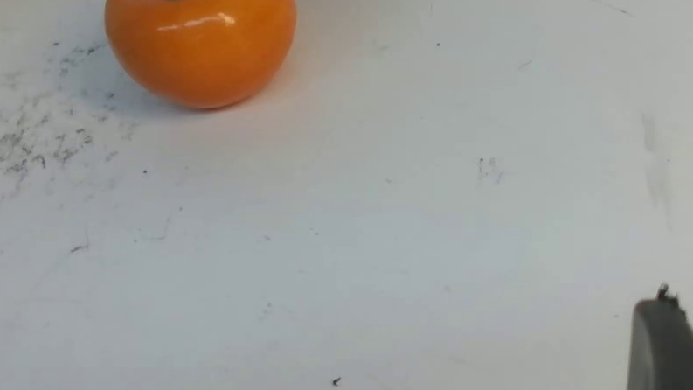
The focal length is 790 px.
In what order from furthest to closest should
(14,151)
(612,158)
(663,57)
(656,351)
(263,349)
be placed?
(14,151) > (663,57) > (612,158) > (263,349) > (656,351)

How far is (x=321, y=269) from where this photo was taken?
0.29 metres

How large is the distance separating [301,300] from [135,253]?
0.07 m

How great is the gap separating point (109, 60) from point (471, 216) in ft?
0.73

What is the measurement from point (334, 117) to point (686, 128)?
15.1 cm

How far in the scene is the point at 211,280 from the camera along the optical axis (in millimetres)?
301

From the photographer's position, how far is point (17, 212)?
0.35 meters

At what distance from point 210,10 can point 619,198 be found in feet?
0.60

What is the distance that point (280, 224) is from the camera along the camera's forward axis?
31.5 cm

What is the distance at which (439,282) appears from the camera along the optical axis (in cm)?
27.9

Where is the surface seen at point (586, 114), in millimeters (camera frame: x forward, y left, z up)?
(325, -101, 34)

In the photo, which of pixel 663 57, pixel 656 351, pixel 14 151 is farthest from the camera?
pixel 14 151

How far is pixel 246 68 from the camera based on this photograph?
34.7 cm

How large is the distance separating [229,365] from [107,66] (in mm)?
207

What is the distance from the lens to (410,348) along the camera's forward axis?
26.2 centimetres

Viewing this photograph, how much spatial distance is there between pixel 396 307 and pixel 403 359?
2.1 cm

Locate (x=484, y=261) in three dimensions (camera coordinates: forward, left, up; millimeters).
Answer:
(282, -49, -24)

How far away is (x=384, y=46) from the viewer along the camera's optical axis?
0.39 m

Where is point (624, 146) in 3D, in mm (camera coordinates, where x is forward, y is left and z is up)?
(308, -111, 19)

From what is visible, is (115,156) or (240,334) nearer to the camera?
(240,334)

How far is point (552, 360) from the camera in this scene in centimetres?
24.7

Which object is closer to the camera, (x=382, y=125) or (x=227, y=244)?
(x=227, y=244)

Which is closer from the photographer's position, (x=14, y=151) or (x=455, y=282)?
(x=455, y=282)
